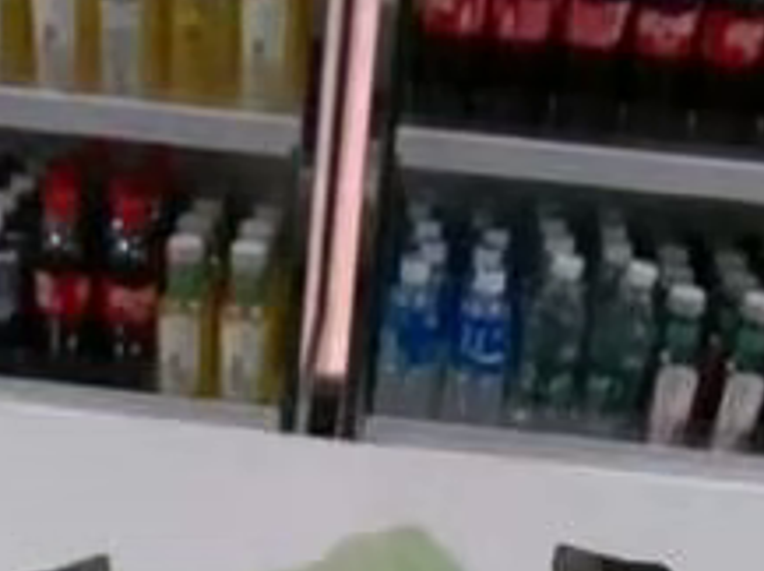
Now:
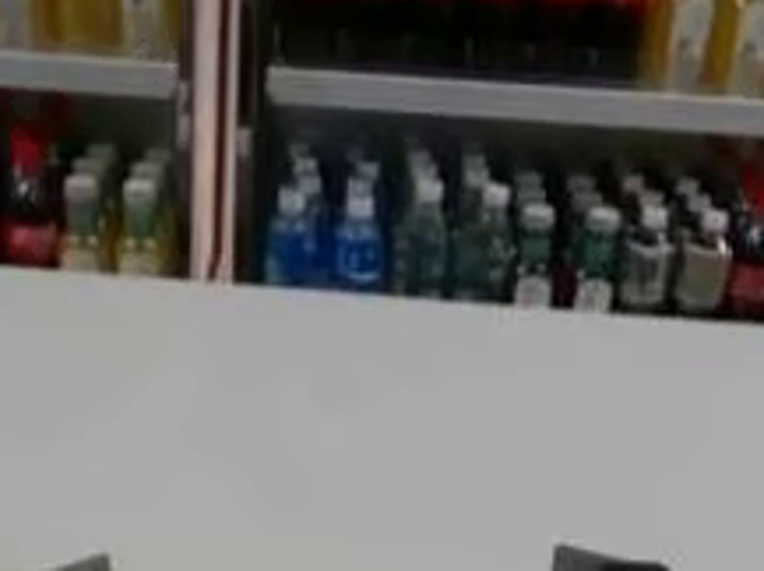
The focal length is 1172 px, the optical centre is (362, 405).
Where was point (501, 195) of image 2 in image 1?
[646, 275]
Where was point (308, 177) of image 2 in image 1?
[431, 244]
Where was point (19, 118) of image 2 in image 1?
[122, 170]
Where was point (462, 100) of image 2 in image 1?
[610, 169]
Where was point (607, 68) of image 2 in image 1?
out of view
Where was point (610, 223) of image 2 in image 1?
out of view
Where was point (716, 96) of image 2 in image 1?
out of view
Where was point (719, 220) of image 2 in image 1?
out of view
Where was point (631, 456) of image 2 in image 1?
out of view
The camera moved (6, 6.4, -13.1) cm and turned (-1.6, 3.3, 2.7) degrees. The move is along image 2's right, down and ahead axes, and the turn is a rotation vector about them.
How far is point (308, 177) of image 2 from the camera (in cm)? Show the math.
In image 1: (431, 244)
Lens distortion: small
Corrected for the turn = (431, 244) rotated by (1.6, -3.3, -2.7) degrees = (355, 209)
Shift in x = 355 - 308 = 47 px
Pixels from centre = 355 - 362 = -7 px
Depth = (focal length · move right - pixels from centre · move ahead) / shift = (1172 · 6 - (-7) · (-13.1)) / 47 = (7032 - 91.7) / 47 = 6940.3 / 47 = 147.7 cm
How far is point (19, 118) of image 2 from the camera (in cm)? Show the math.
In image 1: (122, 170)
Lens distortion: small
Corrected for the turn = (122, 170) rotated by (1.6, -3.3, -2.7) degrees = (37, 146)
Shift in y = 146 - 118 = 28 px
Pixels from centre = 146 - 405 = -259 px
Depth = (focal length · move down - pixels from centre · move ahead) / shift = (1172 · 6.4 - (-259) · (-13.1)) / 28 = (7500.8 - 3392.9) / 28 = 4107.9 / 28 = 146.7 cm
